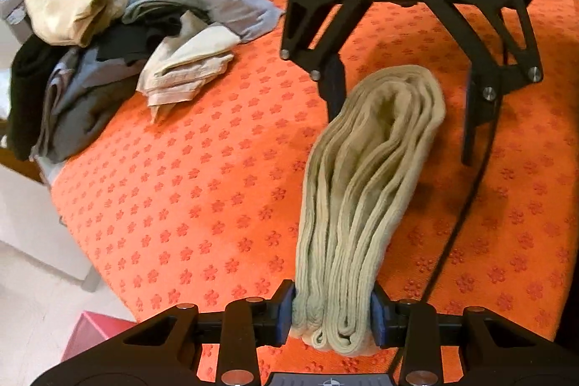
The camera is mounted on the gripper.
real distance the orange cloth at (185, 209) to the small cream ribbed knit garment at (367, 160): 0.160 m
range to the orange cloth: 0.244 m
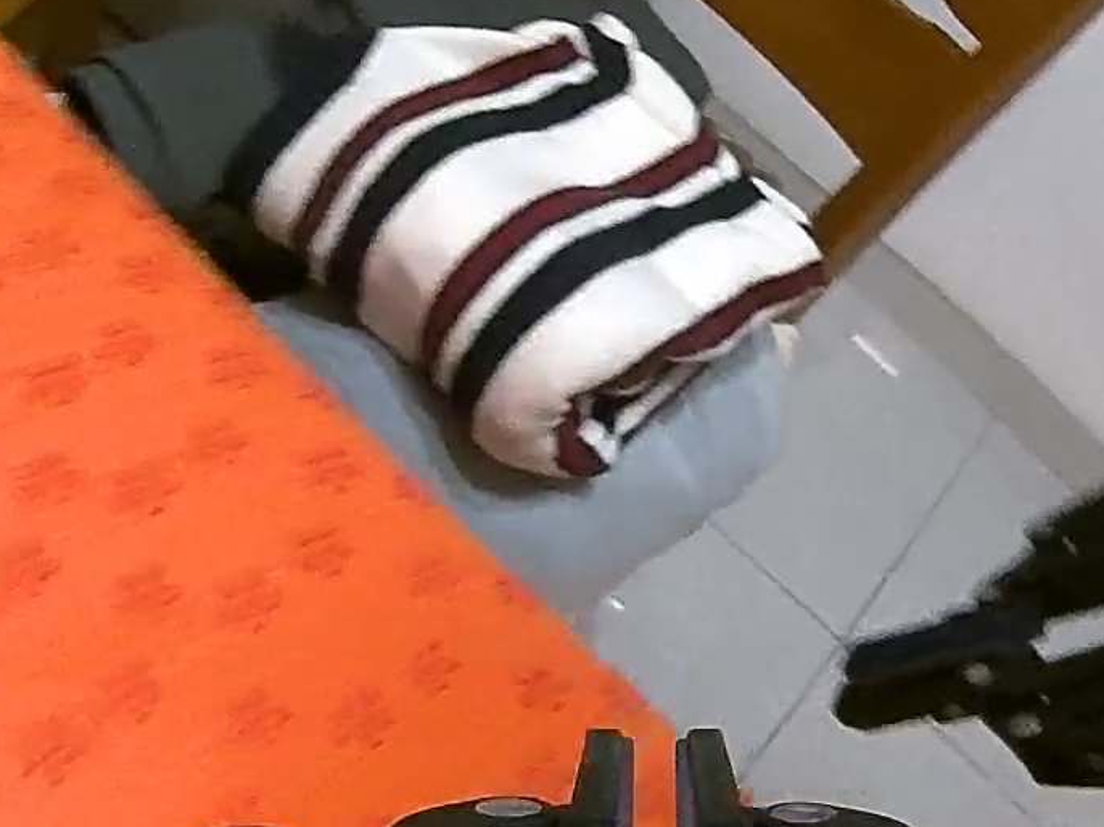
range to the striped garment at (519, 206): 0.493 m
